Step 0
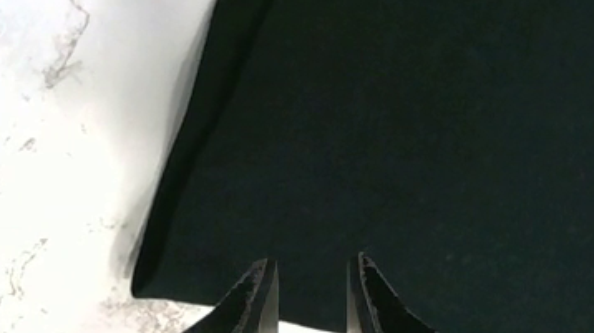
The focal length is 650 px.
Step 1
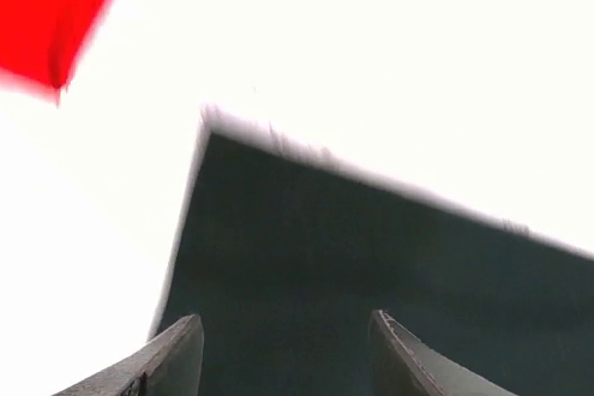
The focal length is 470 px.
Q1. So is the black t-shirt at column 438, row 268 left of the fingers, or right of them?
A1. Hmm, right.

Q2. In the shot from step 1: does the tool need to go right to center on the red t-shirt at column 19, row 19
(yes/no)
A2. no

